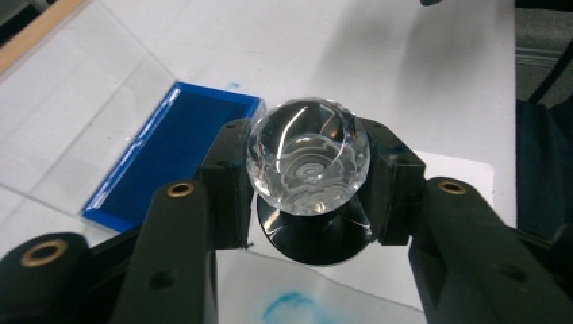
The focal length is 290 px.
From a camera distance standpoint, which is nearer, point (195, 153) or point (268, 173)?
point (268, 173)

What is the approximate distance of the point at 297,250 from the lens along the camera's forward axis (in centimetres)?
10.4

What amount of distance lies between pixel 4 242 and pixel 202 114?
0.17 meters

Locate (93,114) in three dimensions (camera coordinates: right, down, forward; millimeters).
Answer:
(-184, -46, 278)

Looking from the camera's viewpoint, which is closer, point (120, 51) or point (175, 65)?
point (175, 65)

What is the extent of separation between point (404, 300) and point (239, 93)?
188 millimetres

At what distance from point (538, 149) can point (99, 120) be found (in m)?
0.40

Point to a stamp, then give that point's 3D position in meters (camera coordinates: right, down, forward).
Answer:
(308,158), at (0.006, -0.001, 0.076)

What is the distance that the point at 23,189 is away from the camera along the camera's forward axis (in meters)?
0.24

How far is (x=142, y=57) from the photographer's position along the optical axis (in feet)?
1.02

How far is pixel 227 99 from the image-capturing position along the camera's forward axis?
0.796ft

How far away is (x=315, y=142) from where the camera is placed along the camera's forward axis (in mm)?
77

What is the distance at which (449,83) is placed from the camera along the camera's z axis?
0.782 feet

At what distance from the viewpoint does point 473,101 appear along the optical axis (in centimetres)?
22.6

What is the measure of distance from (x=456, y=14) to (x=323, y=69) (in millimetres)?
142

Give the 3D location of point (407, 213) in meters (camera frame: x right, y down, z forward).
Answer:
(0.030, 0.013, 0.074)

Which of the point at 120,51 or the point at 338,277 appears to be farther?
the point at 120,51

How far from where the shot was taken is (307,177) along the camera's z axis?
74 mm
